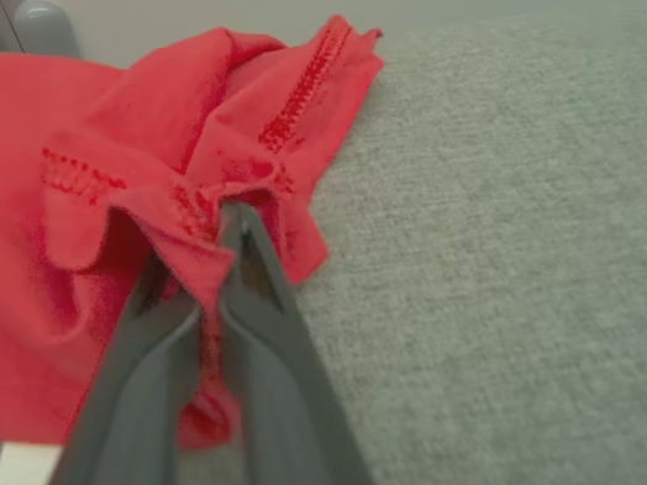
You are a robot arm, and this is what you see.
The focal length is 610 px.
The surface at (367,415) or the surface at (619,235), which one's closer? Format: JSON
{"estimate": "surface at (367,415)"}
Of the two, the surface at (446,132) and the surface at (572,339), which one is farther back? Format: JSON
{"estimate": "surface at (446,132)"}
Measured from the camera, is the surface at (416,158) farther than the surface at (0,357)? Format: JSON
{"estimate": true}
how far away is the surface at (637,307) from the camera in this shot
I need it in centimeters. Format: JSON
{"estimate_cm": 11.7}
What is the Euclidean distance between the surface at (619,235) and the surface at (367,415) (centimeters)? Format: JSON
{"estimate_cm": 6.0}
